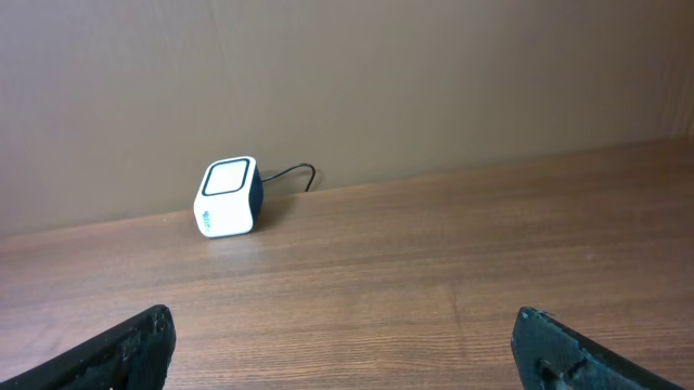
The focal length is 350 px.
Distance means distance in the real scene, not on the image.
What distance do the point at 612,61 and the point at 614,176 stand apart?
0.182 meters

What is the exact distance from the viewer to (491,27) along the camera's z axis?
20.65 inches

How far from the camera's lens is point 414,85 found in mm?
568

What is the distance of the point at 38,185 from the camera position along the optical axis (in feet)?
2.275

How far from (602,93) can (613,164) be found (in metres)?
0.117

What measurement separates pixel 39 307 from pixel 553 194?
713 mm

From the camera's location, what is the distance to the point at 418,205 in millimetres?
526

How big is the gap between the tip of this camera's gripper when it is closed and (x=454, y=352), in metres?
0.238

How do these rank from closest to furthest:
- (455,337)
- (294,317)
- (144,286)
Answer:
1. (455,337)
2. (294,317)
3. (144,286)

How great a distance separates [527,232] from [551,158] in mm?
231

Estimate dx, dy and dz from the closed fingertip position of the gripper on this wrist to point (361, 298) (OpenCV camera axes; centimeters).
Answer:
(1.9, 7.5, 27.5)

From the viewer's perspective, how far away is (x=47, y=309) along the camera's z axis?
0.459 metres

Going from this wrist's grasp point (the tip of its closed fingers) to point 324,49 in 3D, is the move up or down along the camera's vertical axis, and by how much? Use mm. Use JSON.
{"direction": "up", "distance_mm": 263}

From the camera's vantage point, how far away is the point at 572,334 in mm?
75

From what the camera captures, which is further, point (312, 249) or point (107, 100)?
point (107, 100)

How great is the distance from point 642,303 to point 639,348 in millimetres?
53

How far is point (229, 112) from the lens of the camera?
0.608 metres

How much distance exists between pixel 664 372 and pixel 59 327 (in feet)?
1.951

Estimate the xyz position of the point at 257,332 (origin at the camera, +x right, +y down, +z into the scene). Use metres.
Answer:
(-0.087, 0.139, 0.353)

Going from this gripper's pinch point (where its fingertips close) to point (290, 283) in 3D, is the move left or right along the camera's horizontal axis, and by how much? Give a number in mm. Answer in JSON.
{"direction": "left", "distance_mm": 63}

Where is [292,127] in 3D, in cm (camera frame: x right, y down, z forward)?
(-8.9, -11.5, 61.2)

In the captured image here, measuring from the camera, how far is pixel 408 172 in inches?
24.94

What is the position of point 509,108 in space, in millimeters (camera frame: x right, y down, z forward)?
(271, -139, 574)

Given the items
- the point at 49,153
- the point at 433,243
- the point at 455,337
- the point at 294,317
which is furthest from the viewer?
the point at 49,153

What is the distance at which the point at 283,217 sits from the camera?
57.2 cm

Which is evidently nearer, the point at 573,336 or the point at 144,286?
the point at 573,336

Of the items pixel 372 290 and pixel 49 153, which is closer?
pixel 372 290
